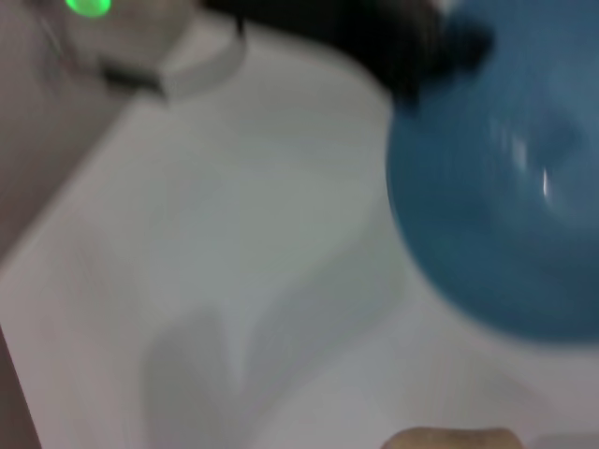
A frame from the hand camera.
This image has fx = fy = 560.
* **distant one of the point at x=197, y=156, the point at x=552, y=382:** point at x=197, y=156
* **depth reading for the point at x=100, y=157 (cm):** 61.9
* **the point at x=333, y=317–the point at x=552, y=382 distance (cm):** 13.4
